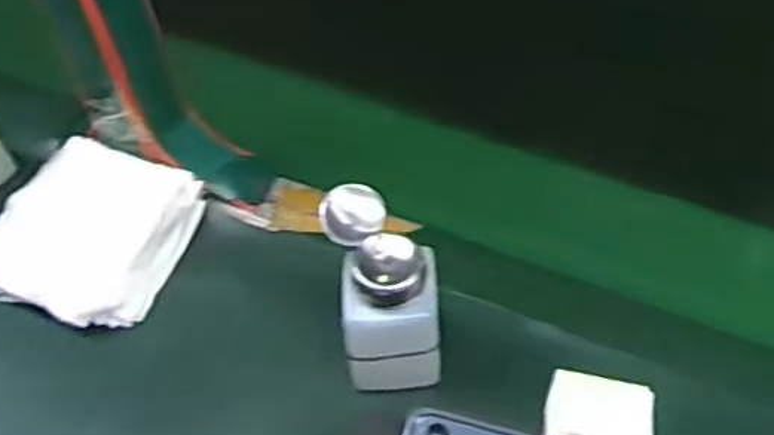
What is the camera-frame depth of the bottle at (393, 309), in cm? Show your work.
Opposite edges: (386, 232), (392, 390)
True span across the view: about 8.8 cm
Span in the image = sqrt((392 - 386)^2 + (390 - 232)^2) = 158 px
Focal length: about 840 px
Depth = focal length * true span / span in the image = 840 * 8.8 / 158 = 46.8 cm
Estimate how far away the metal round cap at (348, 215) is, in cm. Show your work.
Opposite edges: (318, 215), (387, 215)
True span across the view: about 3.7 cm
Span in the image = 387 - 318 = 69 px
Depth = focal length * true span / span in the image = 840 * 3.7 / 69 = 45.0 cm
